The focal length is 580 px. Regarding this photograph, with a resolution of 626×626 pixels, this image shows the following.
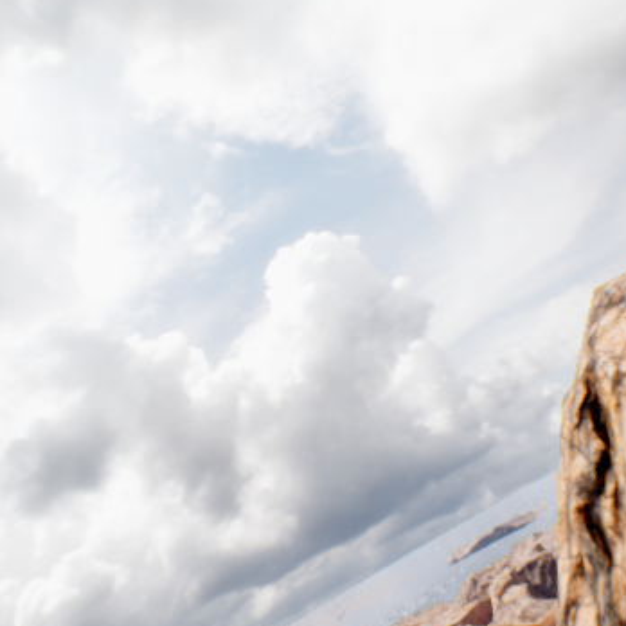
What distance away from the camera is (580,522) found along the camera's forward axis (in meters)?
15.2

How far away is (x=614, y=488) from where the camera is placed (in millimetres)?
14478

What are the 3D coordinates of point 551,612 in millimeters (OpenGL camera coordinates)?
(8393, -10570, -24220)

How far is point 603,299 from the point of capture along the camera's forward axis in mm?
15959

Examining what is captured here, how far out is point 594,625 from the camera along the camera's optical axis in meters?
15.0

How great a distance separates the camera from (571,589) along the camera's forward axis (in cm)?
1621

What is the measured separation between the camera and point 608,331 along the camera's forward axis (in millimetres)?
14850

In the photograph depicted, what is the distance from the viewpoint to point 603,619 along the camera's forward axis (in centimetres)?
1461

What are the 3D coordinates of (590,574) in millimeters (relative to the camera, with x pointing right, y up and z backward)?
(6211, -5789, -15261)

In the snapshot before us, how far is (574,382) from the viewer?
16419 millimetres

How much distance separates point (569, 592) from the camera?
1625 centimetres

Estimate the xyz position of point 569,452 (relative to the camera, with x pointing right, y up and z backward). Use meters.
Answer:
(6.21, -3.23, -16.01)
